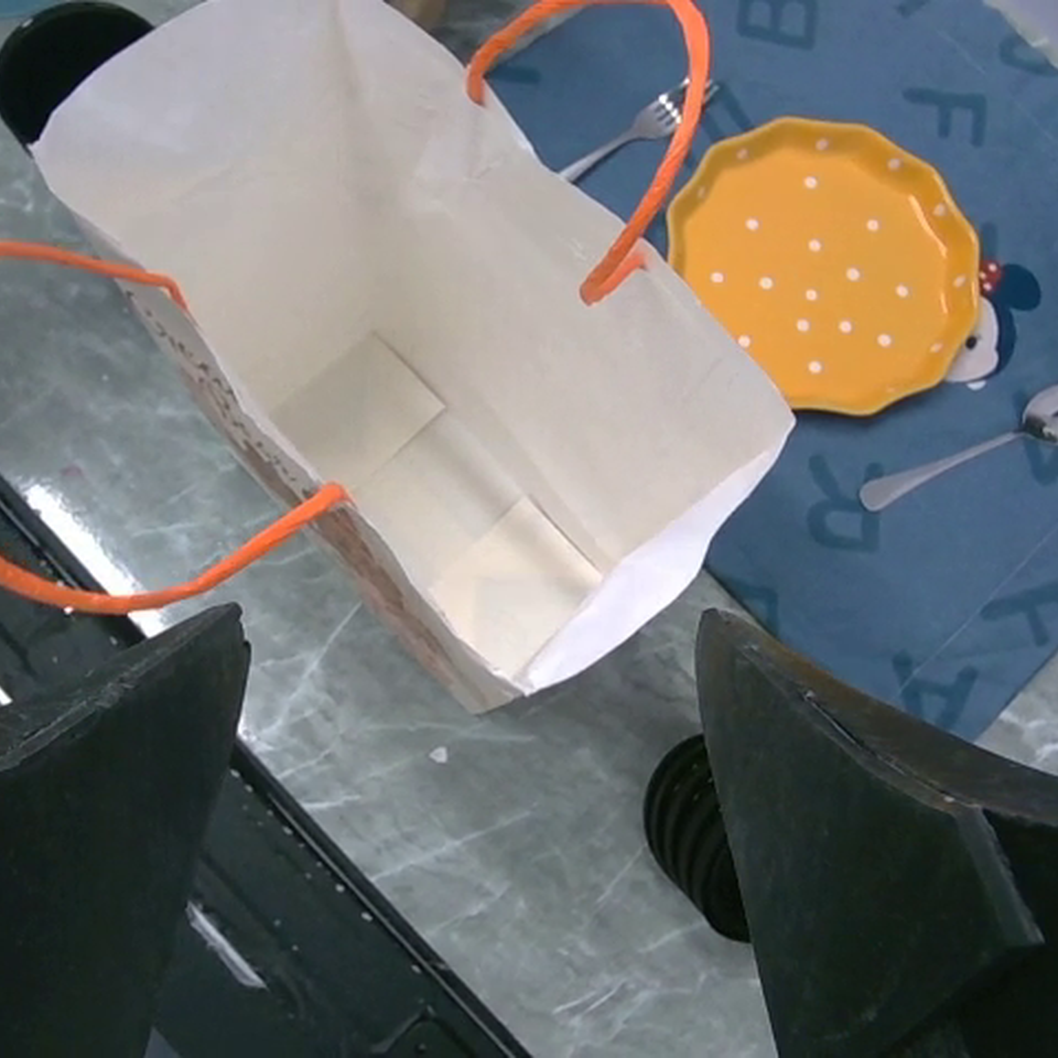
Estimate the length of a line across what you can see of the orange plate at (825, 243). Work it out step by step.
Physical size ~ 19.6 cm
Edge pixels: (734, 137), (940, 378)
Size in pixels = sqrt((940 - 734)**2 + (378 - 137)**2) = 317 px
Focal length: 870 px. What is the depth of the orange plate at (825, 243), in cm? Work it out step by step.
Depth = focal length * physical size / size in pixels = 870 * 19.6 / 317 = 53.8 cm
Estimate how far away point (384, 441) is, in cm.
51.4
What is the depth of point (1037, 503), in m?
0.521
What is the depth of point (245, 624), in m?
0.489
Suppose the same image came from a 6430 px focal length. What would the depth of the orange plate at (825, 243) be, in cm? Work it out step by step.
Depth = focal length * physical size / size in pixels = 6430 * 19.6 / 317 = 397.6 cm
